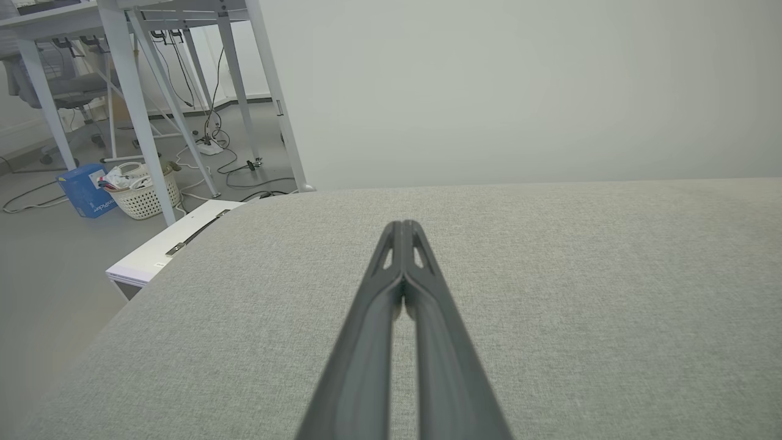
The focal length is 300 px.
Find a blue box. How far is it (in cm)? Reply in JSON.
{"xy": [93, 202], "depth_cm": 125.7}
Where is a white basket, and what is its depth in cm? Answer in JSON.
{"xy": [137, 200], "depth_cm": 116.7}
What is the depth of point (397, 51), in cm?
56.6
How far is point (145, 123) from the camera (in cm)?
88.2
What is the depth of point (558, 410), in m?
0.18
